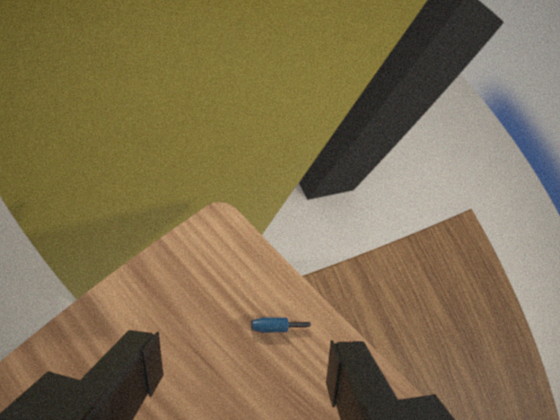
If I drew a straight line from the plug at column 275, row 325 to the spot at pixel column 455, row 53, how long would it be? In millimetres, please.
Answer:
1069mm
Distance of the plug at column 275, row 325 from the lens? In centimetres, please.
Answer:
19.6cm
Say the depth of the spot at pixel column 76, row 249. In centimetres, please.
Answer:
56.8cm
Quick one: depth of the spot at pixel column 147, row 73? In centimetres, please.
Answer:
31.7cm
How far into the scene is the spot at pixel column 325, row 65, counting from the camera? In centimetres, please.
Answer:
42.7cm
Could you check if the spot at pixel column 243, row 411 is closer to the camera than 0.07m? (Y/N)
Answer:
N
